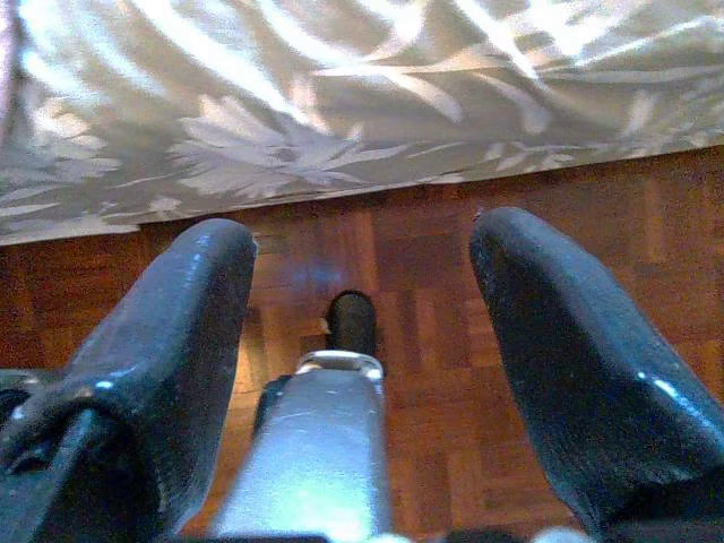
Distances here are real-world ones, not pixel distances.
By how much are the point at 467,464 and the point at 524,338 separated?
71.1 centimetres

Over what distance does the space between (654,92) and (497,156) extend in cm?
13.5

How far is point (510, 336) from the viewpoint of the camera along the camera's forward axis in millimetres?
85

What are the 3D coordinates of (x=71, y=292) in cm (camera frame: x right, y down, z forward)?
(-42.3, 4.0, 66.9)

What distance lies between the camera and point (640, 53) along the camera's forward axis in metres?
0.30

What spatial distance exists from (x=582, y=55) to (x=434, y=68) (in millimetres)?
99

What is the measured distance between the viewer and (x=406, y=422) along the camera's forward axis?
0.70 meters

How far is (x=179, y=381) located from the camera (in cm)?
6.0

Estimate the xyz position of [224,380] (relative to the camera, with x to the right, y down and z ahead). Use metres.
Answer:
(-0.024, 0.021, 0.081)

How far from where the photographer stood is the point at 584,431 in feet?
0.21

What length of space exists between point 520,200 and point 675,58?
370 mm

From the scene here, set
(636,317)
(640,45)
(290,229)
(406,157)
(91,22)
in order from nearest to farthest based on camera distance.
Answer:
1. (636,317)
2. (91,22)
3. (640,45)
4. (406,157)
5. (290,229)

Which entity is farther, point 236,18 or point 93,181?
point 93,181

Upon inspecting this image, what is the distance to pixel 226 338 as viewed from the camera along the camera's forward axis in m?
0.08

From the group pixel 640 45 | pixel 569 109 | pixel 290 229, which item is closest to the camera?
pixel 640 45

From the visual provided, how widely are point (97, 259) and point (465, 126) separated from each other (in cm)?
57.1

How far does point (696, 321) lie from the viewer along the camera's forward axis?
703mm

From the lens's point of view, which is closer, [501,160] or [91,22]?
[91,22]

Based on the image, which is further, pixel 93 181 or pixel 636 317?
pixel 93 181

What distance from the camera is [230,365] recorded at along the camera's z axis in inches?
3.40

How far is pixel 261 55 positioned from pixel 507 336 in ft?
0.77

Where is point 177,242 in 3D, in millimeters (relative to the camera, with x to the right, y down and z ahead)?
(-32, -4, 81)

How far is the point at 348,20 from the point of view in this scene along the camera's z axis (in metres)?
0.25
